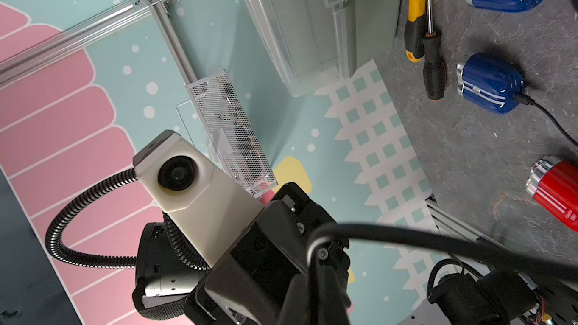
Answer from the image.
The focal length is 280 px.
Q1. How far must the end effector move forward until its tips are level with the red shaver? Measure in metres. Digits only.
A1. 0.163

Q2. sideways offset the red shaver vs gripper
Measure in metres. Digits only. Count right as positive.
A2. +0.240

